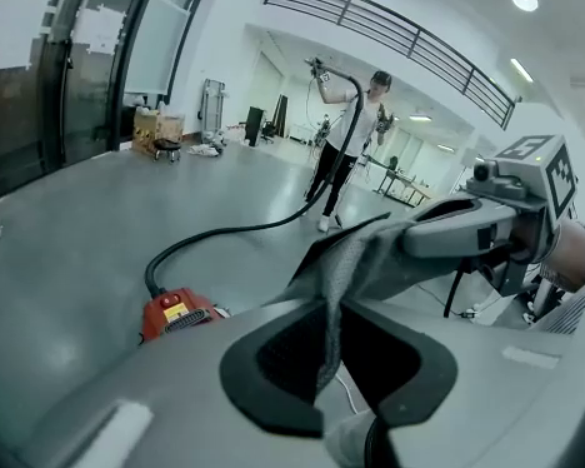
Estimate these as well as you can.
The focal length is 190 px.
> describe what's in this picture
A gripper holds a grey cloth in a large bright room, while a person in a white top and dark pants stands holding up a black hose that runs to a red machine on the floor.
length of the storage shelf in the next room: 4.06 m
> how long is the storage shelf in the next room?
The storage shelf in the next room is 4.06 m long.
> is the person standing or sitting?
standing
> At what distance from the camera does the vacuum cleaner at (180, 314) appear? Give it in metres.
0.47
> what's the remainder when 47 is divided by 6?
The remainder is 5.
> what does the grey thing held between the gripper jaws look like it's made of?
It looks like soft woven fabric.
